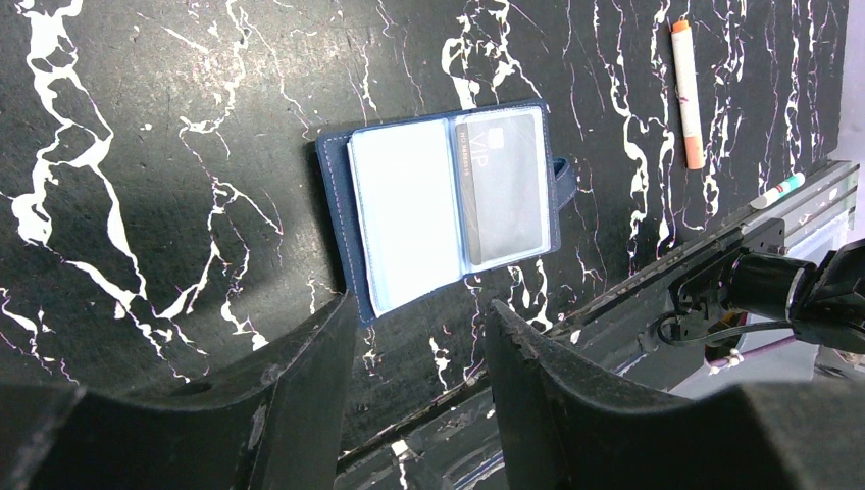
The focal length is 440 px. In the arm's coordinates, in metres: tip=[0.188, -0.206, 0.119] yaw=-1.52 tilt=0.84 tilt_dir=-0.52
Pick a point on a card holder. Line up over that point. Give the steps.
Card holder: pixel (449, 188)
Where the gripper would land: (320, 249)
Error right in the picture ≈ 0.074 m
Error up in the picture ≈ 0.031 m
Picture right, in the arm's axes = (cos(yaw), sin(yaw)) = (cos(-1.52), sin(-1.52)) = (0.051, -0.999)
Picture up, in the arm's axes = (-sin(yaw), cos(yaw)) = (0.999, 0.051)
Move = error right · picture right + error up · picture up = 0.074 · (0.051, -0.999) + 0.031 · (0.999, 0.051) = (0.035, -0.072) m
Goal = tip + move = (0.188, -0.206) + (0.035, -0.072) = (0.223, -0.278) m
Distance to move = √(0.035² + (-0.072)²) = 0.080 m
Lined up already (within 0.02 m)? 0.080 ≥ 0.02, so no
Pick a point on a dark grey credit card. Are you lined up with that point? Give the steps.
Dark grey credit card: pixel (503, 208)
Where the gripper would land: (320, 249)
Error right in the picture ≈ 0.111 m
Error up in the picture ≈ 0.017 m
Picture right, in the arm's axes = (cos(yaw), sin(yaw)) = (cos(-1.52), sin(-1.52)) = (0.051, -0.999)
Picture up, in the arm's axes = (-sin(yaw), cos(yaw)) = (0.999, 0.051)
Move = error right · picture right + error up · picture up = 0.111 · (0.051, -0.999) + 0.017 · (0.999, 0.051) = (0.023, -0.110) m
Goal = tip + move = (0.188, -0.206) + (0.023, -0.110) = (0.211, -0.316) m
Distance to move = √(0.023² + (-0.110)²) = 0.112 m
Lined up (within 0.02 m)? 0.112 ≥ 0.02, so no
